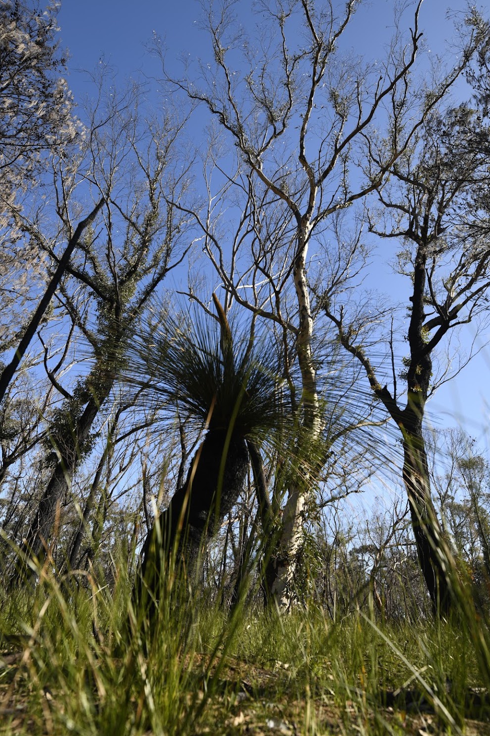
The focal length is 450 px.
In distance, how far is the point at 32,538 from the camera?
19.3 ft

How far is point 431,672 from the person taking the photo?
162 centimetres

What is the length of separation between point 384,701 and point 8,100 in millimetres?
7853

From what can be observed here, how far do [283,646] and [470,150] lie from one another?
6.31 m

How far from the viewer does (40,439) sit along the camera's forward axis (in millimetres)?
9543

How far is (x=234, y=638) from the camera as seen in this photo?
5.54 ft

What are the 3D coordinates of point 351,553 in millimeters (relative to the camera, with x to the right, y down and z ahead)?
(552, 962, 2351)

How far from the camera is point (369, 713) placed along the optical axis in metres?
1.30

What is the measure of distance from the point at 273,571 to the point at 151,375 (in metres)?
2.86

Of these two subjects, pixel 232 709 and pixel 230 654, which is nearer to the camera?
pixel 232 709

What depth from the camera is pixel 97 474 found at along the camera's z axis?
4.50 m

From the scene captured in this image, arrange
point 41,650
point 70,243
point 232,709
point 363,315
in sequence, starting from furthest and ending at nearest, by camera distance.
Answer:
point 363,315 > point 70,243 > point 41,650 > point 232,709

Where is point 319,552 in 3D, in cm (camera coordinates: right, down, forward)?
(72, 178, 437)

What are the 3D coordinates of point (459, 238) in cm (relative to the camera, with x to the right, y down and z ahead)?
(309, -186, 653)

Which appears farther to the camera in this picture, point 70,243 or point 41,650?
point 70,243

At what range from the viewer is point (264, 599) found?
4.32 meters

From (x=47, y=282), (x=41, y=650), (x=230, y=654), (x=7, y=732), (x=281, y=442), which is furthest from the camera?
(x=47, y=282)

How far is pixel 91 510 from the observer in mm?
1805

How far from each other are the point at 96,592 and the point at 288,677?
2.34ft

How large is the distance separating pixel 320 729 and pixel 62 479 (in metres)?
6.80

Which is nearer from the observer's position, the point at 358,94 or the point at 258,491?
the point at 258,491

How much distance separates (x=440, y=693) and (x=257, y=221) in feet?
24.5

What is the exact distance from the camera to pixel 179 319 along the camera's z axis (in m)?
2.41
